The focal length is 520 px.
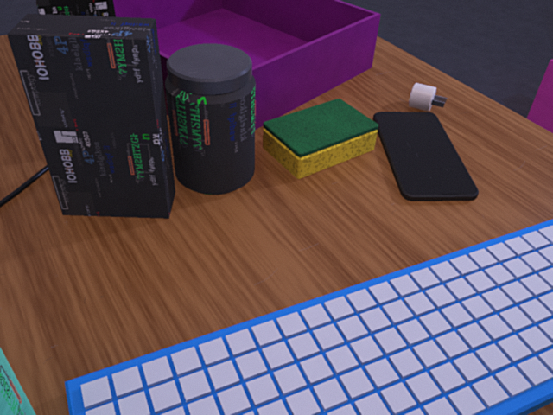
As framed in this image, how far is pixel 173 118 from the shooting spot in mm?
451

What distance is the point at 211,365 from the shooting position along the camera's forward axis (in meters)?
0.34

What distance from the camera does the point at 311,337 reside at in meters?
0.36

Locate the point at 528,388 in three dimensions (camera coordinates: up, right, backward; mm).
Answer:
(-116, 161, -333)

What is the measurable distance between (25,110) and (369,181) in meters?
0.40

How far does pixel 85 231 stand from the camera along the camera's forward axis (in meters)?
0.45

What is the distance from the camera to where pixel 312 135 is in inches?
20.47

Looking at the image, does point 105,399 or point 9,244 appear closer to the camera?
point 105,399

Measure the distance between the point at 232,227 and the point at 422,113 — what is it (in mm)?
287

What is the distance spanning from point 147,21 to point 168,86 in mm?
68

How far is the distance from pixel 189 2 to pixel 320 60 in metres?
0.30

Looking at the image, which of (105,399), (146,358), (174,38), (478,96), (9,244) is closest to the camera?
(105,399)

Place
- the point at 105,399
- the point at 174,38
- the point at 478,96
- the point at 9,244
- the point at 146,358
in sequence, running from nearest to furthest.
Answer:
the point at 105,399 < the point at 146,358 < the point at 9,244 < the point at 478,96 < the point at 174,38

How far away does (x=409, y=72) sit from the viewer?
709 millimetres

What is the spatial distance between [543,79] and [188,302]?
75.09 inches

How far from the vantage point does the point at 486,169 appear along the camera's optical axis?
542mm

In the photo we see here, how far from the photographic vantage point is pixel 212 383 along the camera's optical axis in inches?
13.00

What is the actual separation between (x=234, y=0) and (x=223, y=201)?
1.544 ft

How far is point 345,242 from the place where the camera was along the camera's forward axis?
0.45 meters

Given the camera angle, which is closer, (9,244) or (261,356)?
(261,356)

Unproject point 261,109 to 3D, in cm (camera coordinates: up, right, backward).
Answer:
(10.8, -1.7, -57.5)

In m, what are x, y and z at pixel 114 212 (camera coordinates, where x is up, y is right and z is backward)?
(-0.004, -0.144, -0.461)

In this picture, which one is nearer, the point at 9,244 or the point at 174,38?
the point at 9,244
